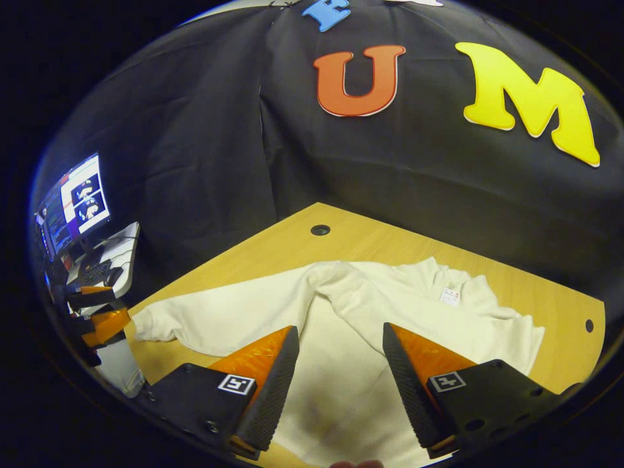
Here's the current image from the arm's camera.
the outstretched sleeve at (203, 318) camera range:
33.8 centimetres.
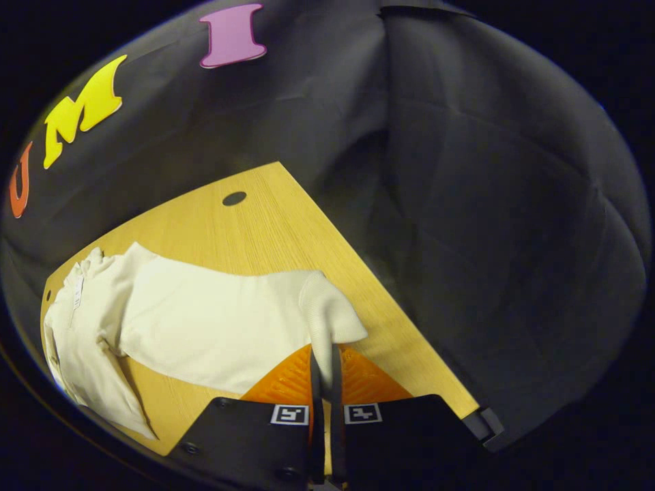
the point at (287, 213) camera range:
36.8 centimetres.
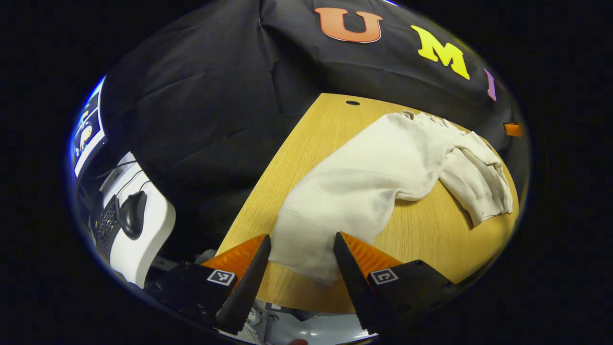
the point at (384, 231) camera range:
14.2 centimetres.
